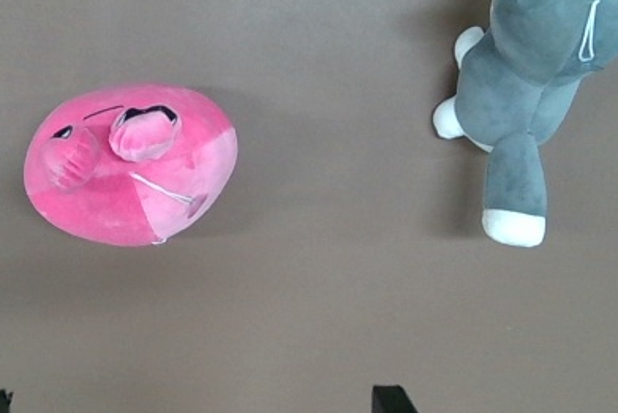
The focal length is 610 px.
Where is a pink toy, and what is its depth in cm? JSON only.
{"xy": [128, 163], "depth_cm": 47.6}
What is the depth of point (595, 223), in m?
0.644
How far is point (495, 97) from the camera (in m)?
0.542
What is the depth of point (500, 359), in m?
0.671
